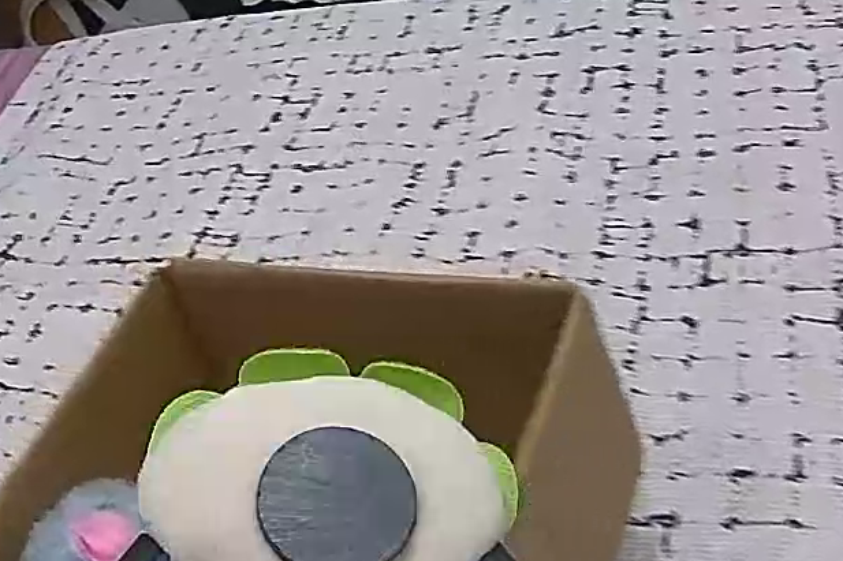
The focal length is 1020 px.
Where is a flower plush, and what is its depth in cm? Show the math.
Location: (327, 509)
Opposite edges: (138, 480), (502, 539)
Apparent size = √((502 − 138)² + (539 − 480)²) = 369 px
Real size ≈ 5.3 cm
Distance from the camera = focal length × real size ÷ apparent size = 1020 × 5.3 ÷ 369 = 14.7 cm
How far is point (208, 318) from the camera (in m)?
0.359
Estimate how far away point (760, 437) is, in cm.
35.2
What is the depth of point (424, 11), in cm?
67.2
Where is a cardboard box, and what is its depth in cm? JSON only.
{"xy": [579, 427], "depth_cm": 26.1}
